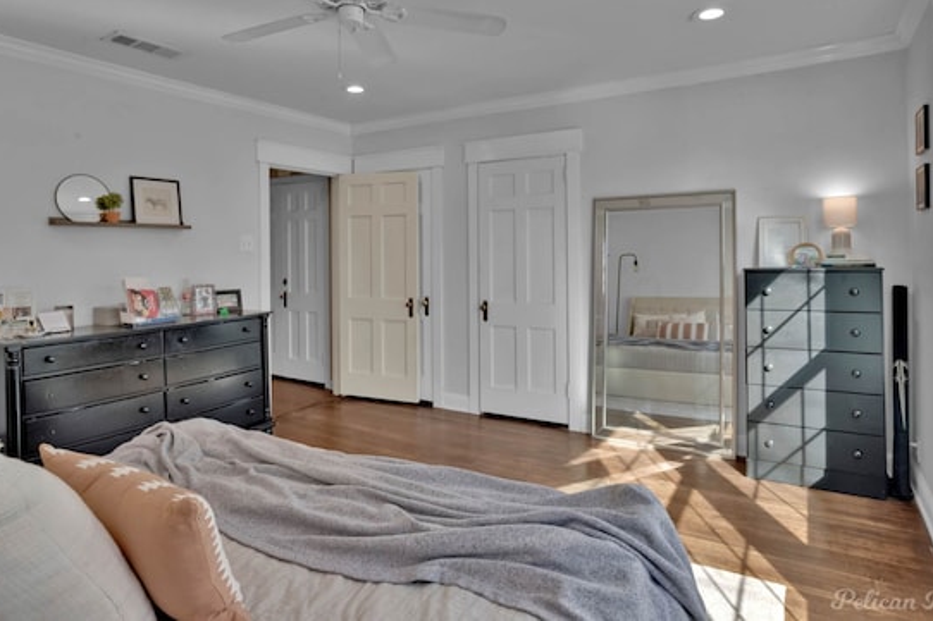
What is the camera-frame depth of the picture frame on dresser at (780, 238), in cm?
365.8
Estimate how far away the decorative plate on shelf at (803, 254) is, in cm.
350.0
